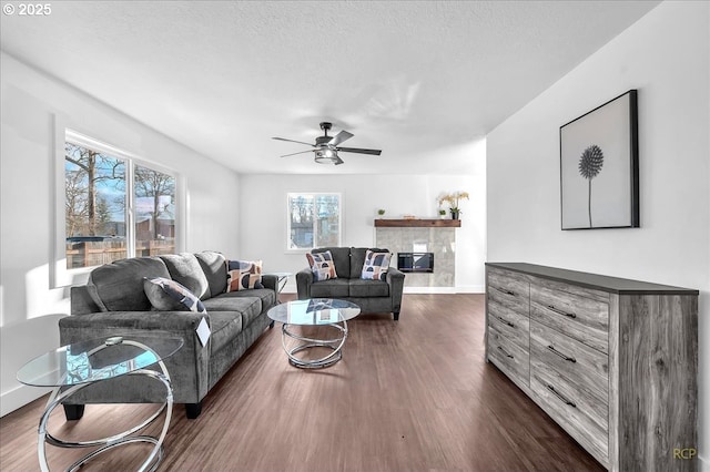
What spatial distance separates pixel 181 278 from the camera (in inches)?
118

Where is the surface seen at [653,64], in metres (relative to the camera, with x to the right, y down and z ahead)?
(1.68, -0.96, 1.69)

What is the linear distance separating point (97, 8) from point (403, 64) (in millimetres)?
1896

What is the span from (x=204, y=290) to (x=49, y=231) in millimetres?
1330

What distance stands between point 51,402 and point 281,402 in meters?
1.25

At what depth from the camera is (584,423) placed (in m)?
1.63

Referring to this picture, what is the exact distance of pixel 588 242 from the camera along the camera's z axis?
2174 mm

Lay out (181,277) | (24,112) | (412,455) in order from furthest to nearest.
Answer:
(181,277) > (24,112) > (412,455)

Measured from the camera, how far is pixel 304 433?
1829 mm

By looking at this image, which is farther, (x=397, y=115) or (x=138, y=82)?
(x=397, y=115)

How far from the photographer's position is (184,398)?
1974 millimetres

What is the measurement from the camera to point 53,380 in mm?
1300

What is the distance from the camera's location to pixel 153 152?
372 cm

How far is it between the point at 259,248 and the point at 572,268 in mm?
5592

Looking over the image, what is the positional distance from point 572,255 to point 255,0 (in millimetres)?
2747

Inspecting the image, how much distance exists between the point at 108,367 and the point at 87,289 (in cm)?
108

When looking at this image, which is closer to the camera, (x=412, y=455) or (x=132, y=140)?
(x=412, y=455)

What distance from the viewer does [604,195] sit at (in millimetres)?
2006

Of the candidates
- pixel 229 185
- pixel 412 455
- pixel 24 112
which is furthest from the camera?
pixel 229 185

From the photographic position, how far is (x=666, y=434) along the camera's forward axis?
4.70ft

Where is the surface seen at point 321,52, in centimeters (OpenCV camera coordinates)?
(-24, -129, 211)

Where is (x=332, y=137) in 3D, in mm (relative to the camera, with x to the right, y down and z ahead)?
(-254, -1099, 3363)

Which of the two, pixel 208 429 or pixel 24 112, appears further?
pixel 24 112
